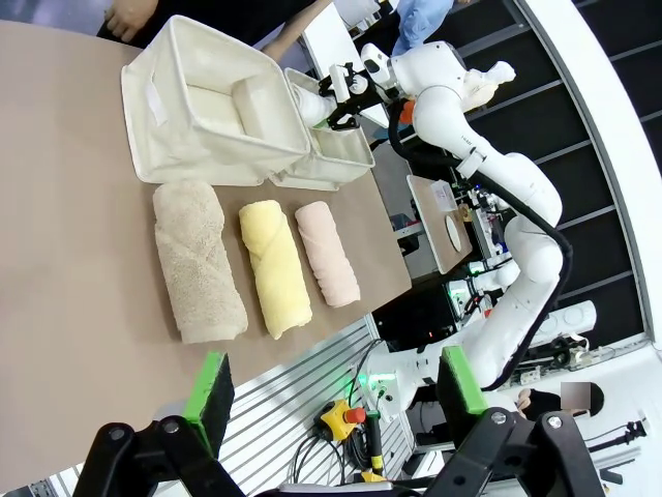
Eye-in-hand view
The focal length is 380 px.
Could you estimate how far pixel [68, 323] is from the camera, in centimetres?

33cm

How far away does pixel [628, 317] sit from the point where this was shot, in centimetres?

344cm

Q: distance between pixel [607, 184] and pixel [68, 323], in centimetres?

476cm

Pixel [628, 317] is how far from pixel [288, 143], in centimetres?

468cm

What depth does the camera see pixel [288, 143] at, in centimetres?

66cm

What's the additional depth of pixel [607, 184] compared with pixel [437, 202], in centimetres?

110cm

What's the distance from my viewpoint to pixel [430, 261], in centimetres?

293cm

